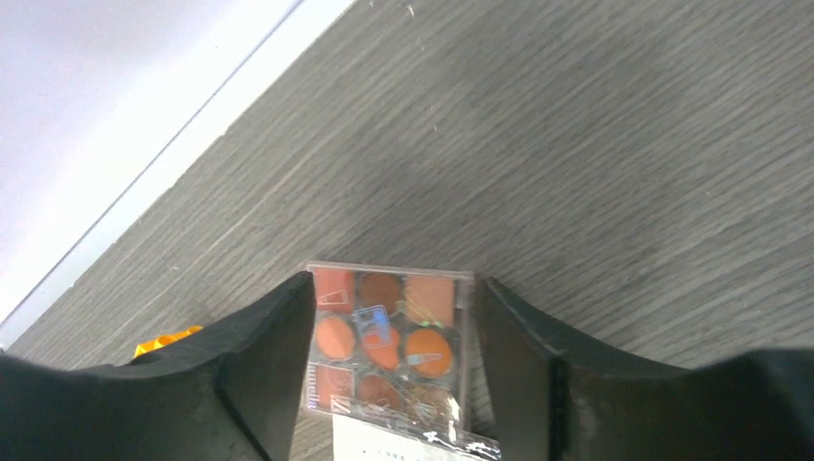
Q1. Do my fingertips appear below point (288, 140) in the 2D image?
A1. yes

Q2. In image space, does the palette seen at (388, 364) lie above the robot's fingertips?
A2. no

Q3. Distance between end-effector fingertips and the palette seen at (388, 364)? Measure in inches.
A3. 1.4 inches

